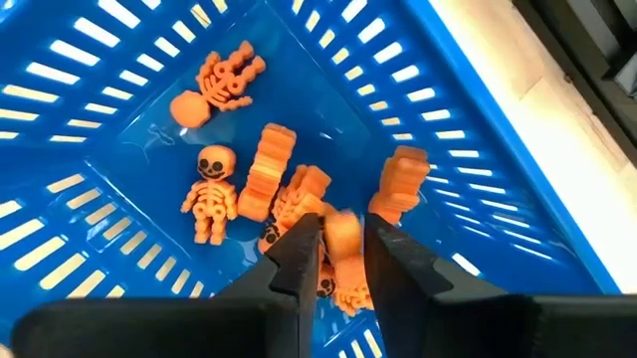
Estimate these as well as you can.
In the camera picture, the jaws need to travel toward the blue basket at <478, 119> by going up.
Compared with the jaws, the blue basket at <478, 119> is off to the right.
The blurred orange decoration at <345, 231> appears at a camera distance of 112 millimeters.
